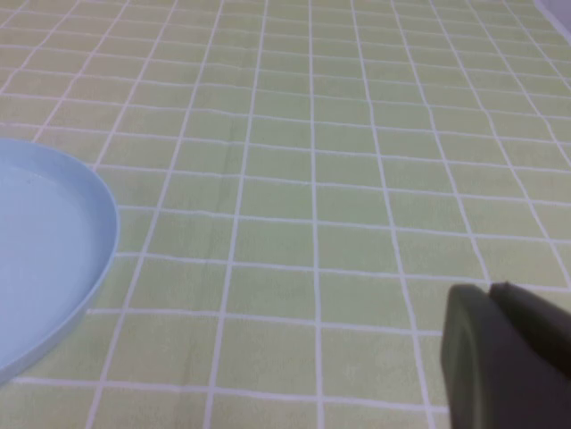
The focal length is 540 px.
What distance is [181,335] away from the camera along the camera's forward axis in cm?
26.9

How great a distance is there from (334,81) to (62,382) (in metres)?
0.35

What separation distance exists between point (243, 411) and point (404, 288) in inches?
4.64

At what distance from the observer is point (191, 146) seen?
1.295 feet

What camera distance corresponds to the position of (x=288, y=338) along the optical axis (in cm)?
27.3

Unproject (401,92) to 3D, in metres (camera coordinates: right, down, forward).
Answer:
(0.106, -0.120, 0.487)

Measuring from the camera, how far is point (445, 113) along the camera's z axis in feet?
1.53

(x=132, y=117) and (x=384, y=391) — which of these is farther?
(x=132, y=117)

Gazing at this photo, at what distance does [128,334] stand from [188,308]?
3.3 centimetres

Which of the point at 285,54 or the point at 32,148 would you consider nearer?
the point at 32,148

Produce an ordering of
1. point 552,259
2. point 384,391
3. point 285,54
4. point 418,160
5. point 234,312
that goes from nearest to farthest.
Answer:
point 384,391
point 234,312
point 552,259
point 418,160
point 285,54

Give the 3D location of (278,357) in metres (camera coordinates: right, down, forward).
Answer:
(-0.002, 0.064, 0.264)

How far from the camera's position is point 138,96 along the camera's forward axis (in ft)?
1.45

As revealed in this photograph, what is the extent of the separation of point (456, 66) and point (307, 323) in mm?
367

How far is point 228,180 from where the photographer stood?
0.37m

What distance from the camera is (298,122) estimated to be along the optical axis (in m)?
0.43

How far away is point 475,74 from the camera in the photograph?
529 mm

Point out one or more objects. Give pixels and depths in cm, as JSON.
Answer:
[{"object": "blue plate", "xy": [45, 255], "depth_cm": 29.9}]
